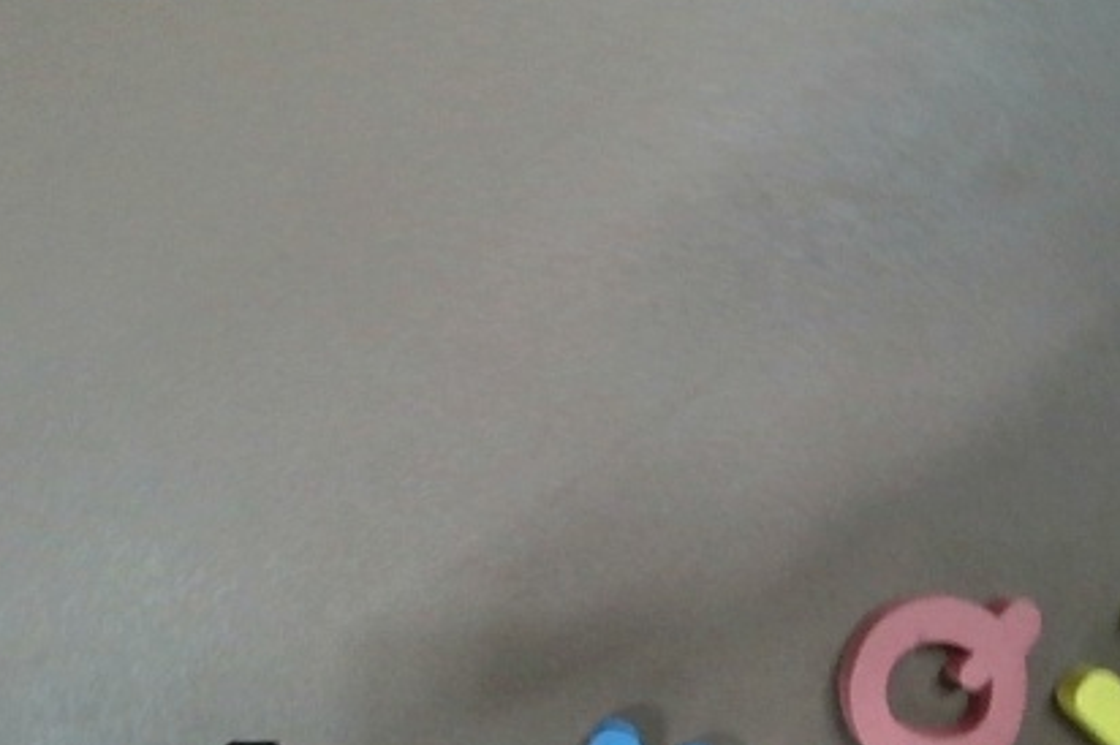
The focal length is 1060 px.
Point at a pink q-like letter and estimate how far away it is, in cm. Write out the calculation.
Position in the image: (988, 640)
Endpoints: (838, 686), (1026, 686)
Apparent size = 1026 - 838 = 188 px
True size ≈ 3.3 cm
Depth = focal length * true size / apparent size = 1060 * 3.3 / 188 = 18.6 cm
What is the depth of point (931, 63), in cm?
19.7
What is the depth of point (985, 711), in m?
0.187
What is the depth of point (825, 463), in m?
0.193
